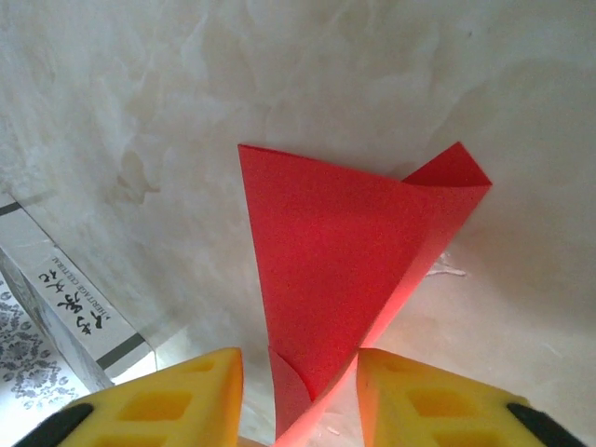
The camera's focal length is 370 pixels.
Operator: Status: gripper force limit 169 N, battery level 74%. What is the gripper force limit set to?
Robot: The gripper force limit is set to 169 N.
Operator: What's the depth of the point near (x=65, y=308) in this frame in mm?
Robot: 336 millimeters
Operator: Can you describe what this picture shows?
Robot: A folded piece of red paper lies on a beige marbled surface between two yellow gripper fingers, with a white patterned box-like item at the left edge.
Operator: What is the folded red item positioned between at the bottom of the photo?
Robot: The folded red item is between the two yellow gripper fingers.
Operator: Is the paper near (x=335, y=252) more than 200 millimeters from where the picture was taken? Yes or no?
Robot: No
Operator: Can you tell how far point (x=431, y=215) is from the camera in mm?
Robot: 90 millimeters
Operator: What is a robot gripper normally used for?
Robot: Grasping and holding objects
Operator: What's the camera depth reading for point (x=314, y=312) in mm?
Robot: 136 millimeters
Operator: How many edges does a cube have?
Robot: A cube has twelve edges.
